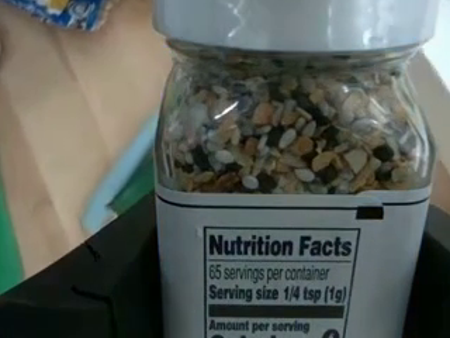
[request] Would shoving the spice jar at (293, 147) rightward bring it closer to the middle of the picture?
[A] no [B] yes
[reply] A
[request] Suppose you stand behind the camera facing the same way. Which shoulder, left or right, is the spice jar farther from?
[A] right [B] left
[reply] B
